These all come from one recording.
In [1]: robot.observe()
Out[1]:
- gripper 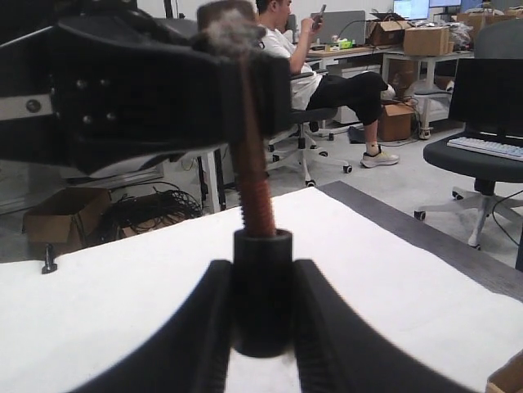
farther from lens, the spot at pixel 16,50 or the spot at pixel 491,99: the spot at pixel 491,99
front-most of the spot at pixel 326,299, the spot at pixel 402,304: the spot at pixel 326,299
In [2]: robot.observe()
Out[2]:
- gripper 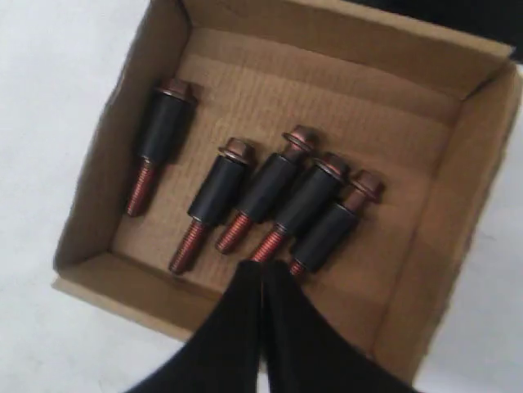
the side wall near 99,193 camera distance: 187 millimetres
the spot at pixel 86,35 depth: 232 millimetres
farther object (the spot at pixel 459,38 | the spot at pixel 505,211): the spot at pixel 505,211
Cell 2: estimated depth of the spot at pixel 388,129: 207 millimetres
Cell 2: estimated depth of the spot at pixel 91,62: 230 millimetres
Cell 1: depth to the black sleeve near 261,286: 108 millimetres
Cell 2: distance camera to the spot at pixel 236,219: 202 millimetres
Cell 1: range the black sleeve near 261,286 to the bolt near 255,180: 29 millimetres
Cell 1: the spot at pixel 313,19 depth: 2401 millimetres
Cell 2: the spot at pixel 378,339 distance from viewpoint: 200 millimetres
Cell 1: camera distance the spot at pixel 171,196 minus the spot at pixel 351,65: -1427 millimetres
